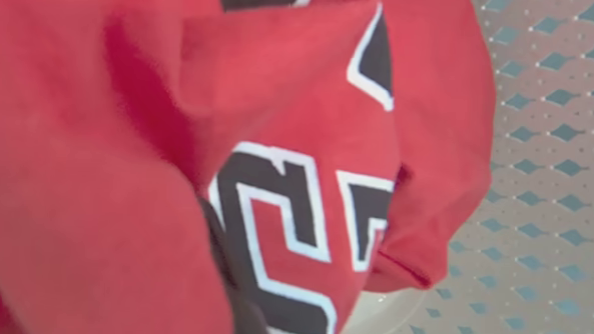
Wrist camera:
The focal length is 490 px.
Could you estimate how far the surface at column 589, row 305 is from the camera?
18.1 centimeters
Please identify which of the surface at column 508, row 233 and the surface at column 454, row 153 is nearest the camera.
the surface at column 454, row 153
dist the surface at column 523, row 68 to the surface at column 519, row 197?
4.8 centimeters
